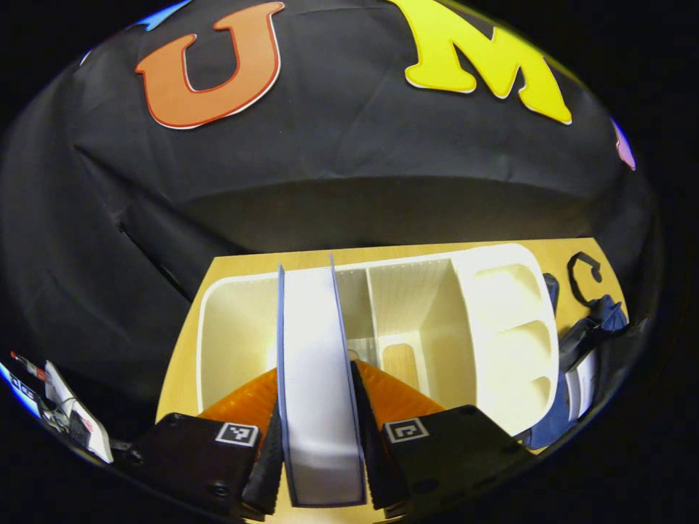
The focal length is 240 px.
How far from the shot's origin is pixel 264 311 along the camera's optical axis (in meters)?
0.237

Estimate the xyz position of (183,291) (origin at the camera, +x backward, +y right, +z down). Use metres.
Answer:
(-0.598, -0.532, 0.109)

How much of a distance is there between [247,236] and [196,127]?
0.273 meters

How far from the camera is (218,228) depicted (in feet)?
1.396

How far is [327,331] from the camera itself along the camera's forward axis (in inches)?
4.75

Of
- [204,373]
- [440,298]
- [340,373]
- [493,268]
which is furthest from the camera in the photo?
[440,298]

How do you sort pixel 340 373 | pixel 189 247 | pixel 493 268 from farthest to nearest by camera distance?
pixel 189 247, pixel 493 268, pixel 340 373

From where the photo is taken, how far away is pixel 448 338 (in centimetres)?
21.6

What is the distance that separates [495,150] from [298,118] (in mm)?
319

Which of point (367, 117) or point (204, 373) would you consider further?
point (367, 117)

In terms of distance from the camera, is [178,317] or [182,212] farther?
[178,317]

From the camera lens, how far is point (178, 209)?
1.224 ft

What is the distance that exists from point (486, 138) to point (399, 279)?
30.7 centimetres

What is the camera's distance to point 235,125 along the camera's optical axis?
0.884ft

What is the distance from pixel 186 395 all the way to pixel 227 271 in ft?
0.997

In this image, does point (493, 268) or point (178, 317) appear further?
point (178, 317)

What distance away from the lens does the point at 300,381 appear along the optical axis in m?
0.098

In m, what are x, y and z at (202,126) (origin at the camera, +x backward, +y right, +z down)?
(-0.256, -0.229, -0.257)

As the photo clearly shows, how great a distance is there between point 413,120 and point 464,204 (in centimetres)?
18.6

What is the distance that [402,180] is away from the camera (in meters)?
0.338

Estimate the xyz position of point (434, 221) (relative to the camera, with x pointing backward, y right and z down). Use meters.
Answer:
(-0.401, 0.158, -0.084)

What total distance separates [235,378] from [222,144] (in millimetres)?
387

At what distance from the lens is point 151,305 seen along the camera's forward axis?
486 mm
